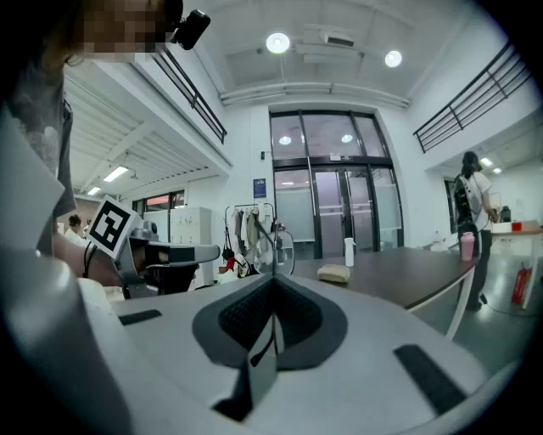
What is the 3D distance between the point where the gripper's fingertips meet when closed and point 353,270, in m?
0.83

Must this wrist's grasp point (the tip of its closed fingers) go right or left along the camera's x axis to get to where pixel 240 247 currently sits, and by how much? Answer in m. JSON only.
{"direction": "left", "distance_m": 0.645}

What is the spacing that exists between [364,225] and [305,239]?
1510 mm

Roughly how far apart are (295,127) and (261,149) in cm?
129.3

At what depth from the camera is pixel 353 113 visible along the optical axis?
9.928 ft

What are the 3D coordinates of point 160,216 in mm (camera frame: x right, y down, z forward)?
(-3744, 123, 3472)

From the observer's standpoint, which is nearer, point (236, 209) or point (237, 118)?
point (236, 209)

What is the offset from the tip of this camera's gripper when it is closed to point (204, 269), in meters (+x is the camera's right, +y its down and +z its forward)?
(-1.492, 1.195, 2.352)

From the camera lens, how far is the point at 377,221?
2631mm

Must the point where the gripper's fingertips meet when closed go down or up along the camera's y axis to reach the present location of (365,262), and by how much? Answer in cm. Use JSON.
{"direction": "down", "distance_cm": 31.2}

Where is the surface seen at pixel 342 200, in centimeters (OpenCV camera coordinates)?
(169.1, -30.3, 288.0)

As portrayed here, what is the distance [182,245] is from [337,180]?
3.41 m

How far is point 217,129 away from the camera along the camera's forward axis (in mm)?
2778

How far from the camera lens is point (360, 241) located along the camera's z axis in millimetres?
2722

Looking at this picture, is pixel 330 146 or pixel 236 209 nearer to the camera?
pixel 236 209

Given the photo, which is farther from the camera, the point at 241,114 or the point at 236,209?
the point at 241,114

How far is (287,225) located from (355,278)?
8.068 feet

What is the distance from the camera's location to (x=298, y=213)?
3021mm

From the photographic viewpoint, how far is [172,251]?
0.468 feet

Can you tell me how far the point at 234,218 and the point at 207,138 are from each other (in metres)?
1.55

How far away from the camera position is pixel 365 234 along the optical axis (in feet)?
8.92

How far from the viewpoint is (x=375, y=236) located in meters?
2.65

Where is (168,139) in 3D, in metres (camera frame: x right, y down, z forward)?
(-1.535, -1.070, 1.417)

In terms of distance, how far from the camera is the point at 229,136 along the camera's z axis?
312.3 centimetres

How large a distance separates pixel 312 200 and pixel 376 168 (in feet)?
6.78
